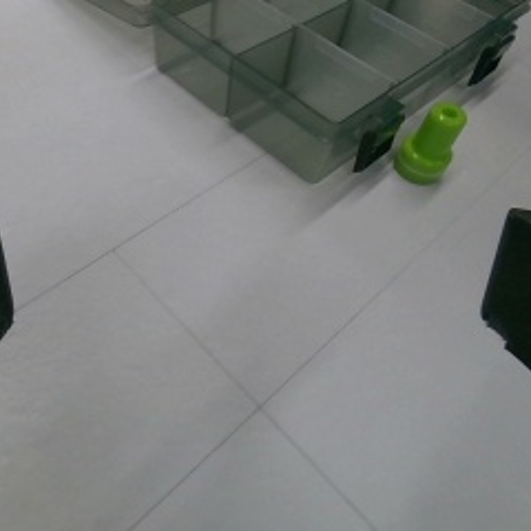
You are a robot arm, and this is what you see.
1. For my lab report, what is the width of the green bead?
0.020 m
